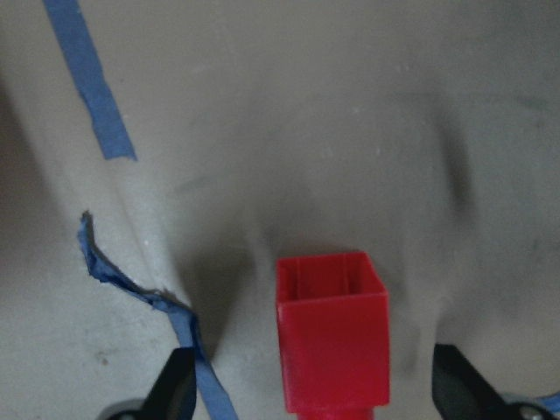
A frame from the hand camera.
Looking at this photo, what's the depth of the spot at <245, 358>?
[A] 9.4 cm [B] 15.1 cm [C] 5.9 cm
B
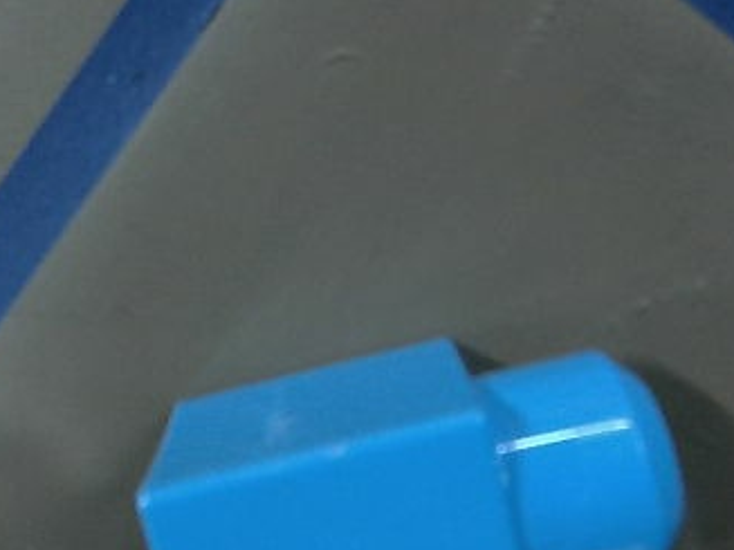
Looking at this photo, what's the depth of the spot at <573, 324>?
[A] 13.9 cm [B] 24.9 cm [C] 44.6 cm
A
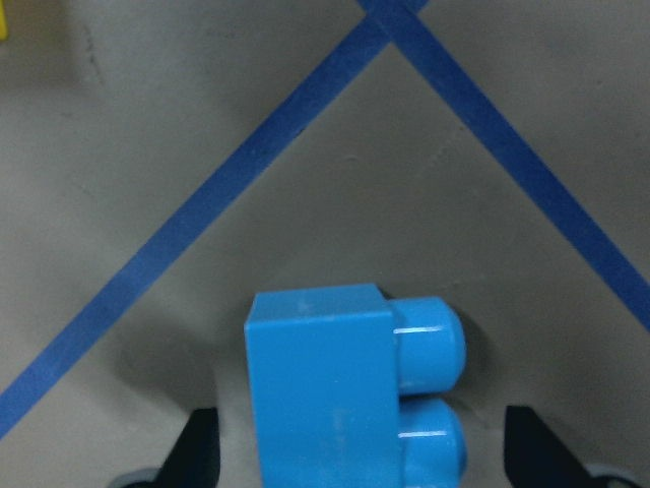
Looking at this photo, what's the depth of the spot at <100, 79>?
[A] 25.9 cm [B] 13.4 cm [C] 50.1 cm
B
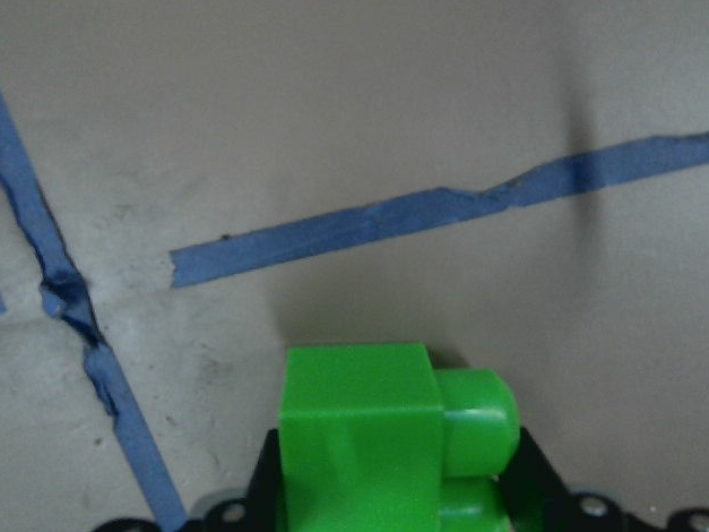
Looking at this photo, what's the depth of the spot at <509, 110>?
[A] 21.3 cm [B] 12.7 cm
B
